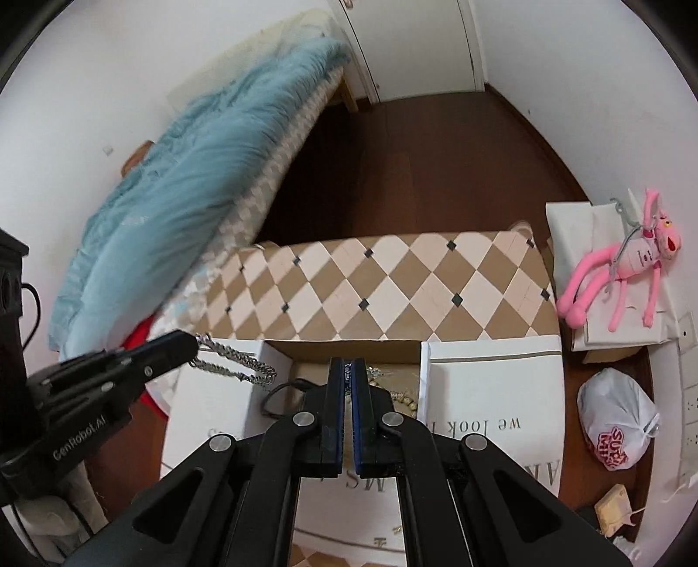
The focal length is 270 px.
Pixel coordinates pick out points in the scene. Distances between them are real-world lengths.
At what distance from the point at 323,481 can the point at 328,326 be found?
19.7 cm

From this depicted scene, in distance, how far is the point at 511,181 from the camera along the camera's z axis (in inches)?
36.55

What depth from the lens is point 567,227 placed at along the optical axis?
20.48 inches

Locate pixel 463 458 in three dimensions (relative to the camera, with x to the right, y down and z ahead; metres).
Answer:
(0.034, 0.047, 0.062)

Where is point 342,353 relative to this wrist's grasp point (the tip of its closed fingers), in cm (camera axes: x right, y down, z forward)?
(-0.6, 2.4, 15.4)

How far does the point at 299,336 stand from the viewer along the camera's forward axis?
1.170 ft

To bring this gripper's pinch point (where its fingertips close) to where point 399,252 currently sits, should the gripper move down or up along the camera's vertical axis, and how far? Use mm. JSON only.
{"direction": "up", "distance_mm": 99}

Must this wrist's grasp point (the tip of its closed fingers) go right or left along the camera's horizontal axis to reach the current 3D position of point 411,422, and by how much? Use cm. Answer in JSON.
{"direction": "right", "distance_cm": 1.9}

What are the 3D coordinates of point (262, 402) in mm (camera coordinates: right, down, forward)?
(-92, 116, 270)

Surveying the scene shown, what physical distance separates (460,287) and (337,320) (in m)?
0.163

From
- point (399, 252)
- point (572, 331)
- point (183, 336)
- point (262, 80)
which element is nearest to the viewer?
point (183, 336)

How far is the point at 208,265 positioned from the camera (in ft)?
1.669

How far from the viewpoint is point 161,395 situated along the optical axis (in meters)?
0.386

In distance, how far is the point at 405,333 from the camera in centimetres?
31.0

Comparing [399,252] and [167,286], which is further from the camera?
[167,286]

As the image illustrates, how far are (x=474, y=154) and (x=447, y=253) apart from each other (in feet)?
3.555

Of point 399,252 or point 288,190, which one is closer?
point 399,252

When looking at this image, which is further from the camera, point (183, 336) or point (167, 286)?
point (167, 286)

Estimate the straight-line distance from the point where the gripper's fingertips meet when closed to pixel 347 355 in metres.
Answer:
0.158

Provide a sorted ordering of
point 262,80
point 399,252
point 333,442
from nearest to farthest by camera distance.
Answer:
point 333,442 < point 399,252 < point 262,80

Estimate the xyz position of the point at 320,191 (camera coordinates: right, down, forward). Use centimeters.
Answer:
(-13.1, -52.1, 126.1)

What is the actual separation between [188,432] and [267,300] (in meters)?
0.258

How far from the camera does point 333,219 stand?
112.7cm

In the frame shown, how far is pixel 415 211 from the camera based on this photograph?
1.007m

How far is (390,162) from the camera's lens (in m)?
1.211

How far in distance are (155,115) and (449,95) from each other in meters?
2.435

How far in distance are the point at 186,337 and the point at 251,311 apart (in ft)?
0.887
